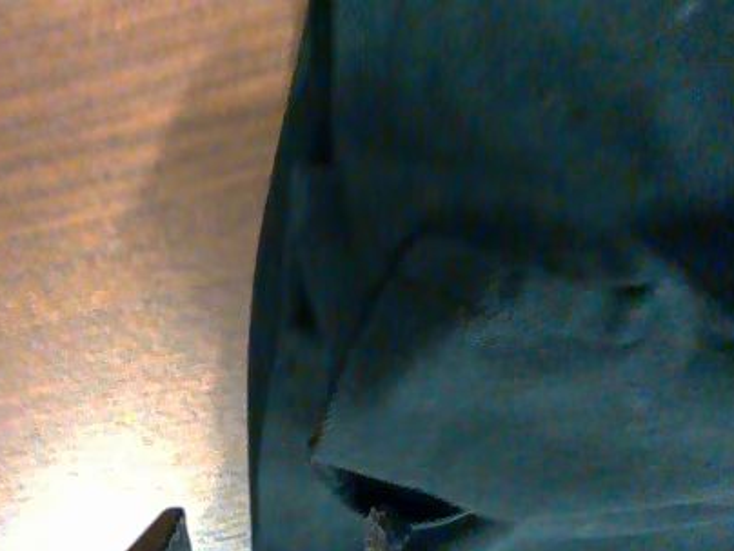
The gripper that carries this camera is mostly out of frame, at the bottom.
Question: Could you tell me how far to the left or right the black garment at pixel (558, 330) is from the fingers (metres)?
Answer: 0.067 m right

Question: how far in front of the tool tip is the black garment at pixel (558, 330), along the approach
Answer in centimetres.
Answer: 5.6 cm

